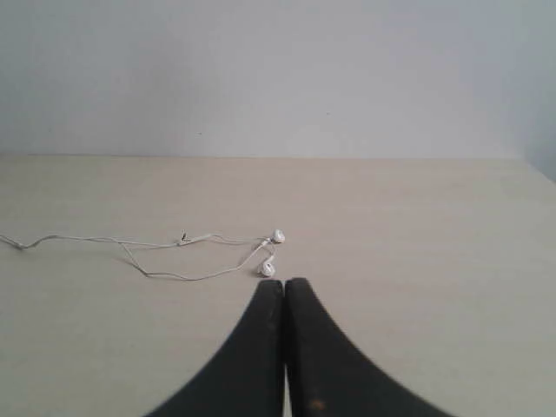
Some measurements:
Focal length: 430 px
> Depth to the earbuds at (268,268), please.
Around 45.6 centimetres.
> How far to the left or right of where the gripper is pointing is the earbuds at (268,268)?
Left by 0.7 centimetres.
